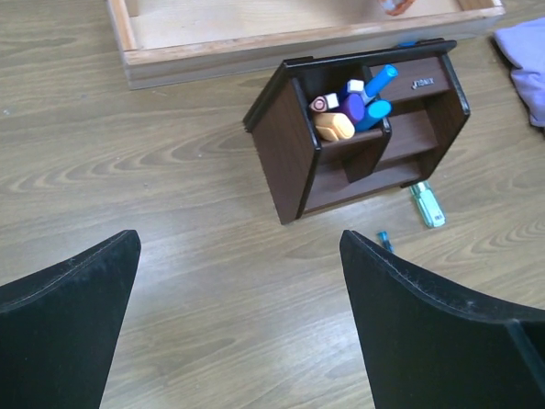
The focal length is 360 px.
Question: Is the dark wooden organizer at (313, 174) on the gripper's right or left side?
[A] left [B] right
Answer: [B]

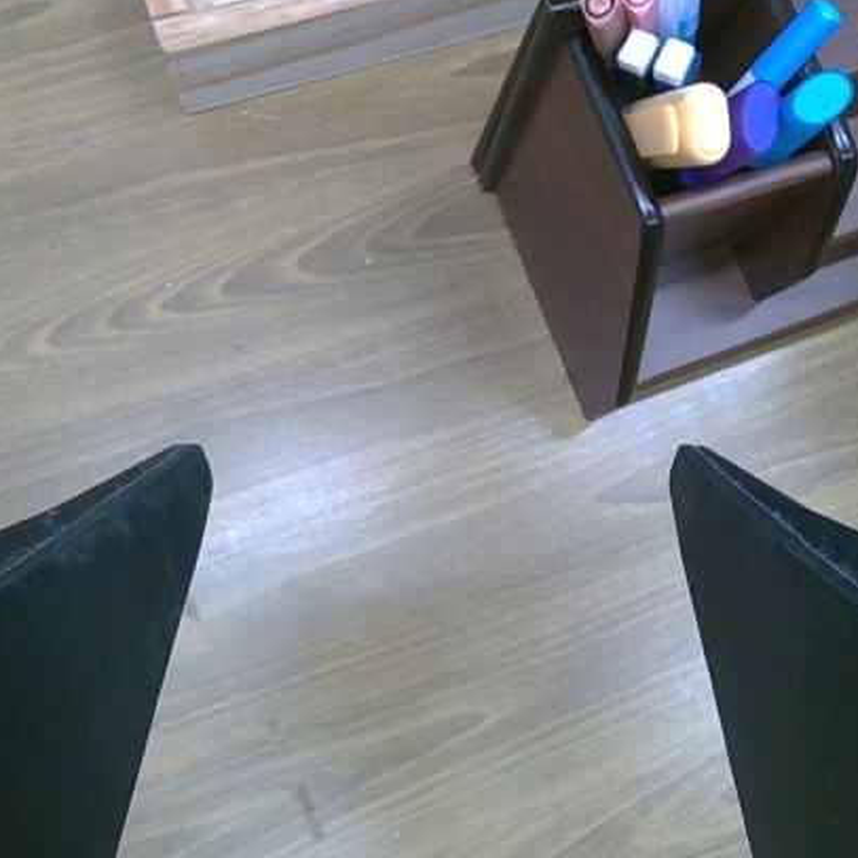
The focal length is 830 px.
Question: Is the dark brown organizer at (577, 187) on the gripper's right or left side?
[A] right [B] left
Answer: [A]

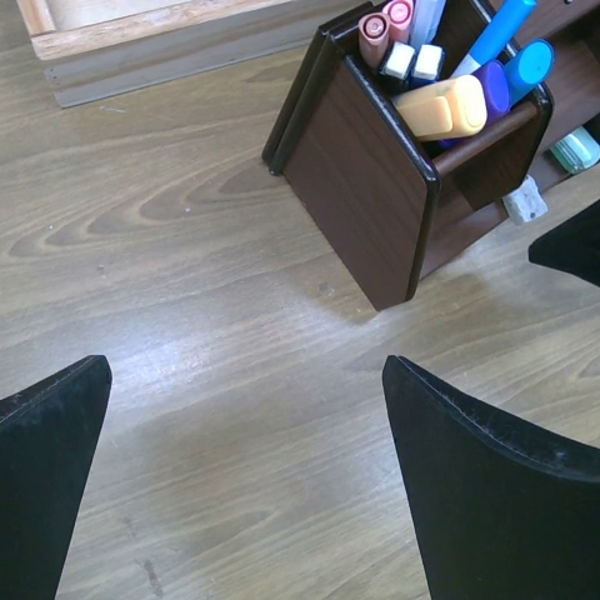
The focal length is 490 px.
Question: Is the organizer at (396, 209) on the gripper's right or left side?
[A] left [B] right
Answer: [B]

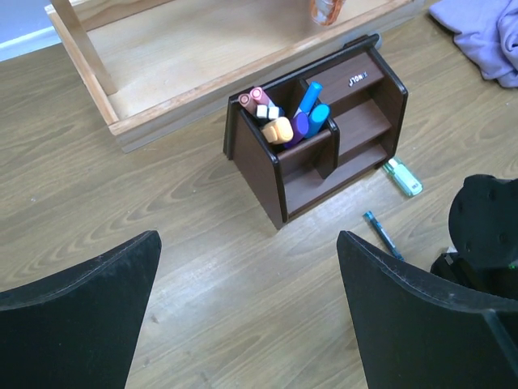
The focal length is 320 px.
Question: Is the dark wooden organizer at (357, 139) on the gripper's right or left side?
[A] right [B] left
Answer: [A]

